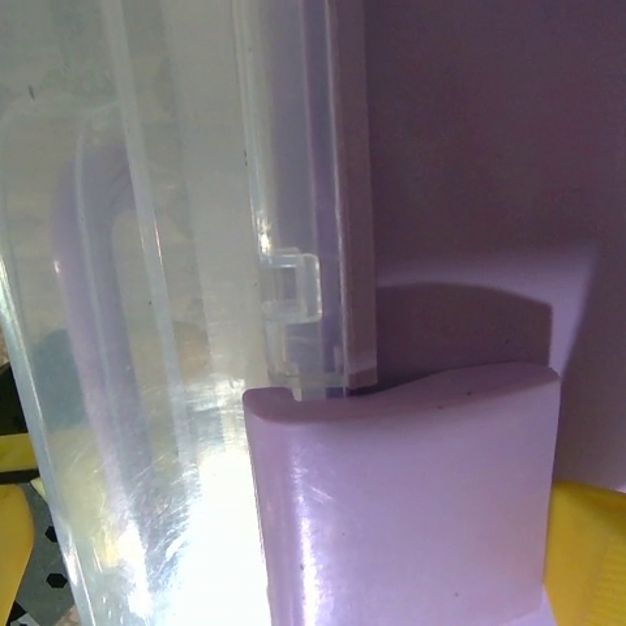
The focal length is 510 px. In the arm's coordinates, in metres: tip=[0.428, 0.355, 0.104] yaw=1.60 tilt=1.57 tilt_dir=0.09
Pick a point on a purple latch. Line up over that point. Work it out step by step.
Purple latch: pixel (410, 496)
Where the gripper would land: (330, 504)
Gap right in the picture ~ -0.002 m
Gap up in the picture ~ 0.000 m
Picture right, in the arm's axes = (cos(yaw), sin(yaw)) = (cos(1.60), sin(1.60)) = (-0.029, 1.000)
Picture up, in the arm's axes = (-sin(yaw), cos(yaw)) = (-1.000, -0.029)
Move = gap right * picture right + gap up * picture up = -0.002 * (-0.029, 1.000) + 0.000 * (-1.000, -0.029) = (0.000, -0.002) m
Target = tip + move = (0.428, 0.355) + (0.000, -0.002) = (0.428, 0.353) m
Length of the move = sqrt(0.000**2 + (-0.002)**2) = 0.002 m
Lined up already (within 0.02 m)? 0.002 < 0.02, so yes
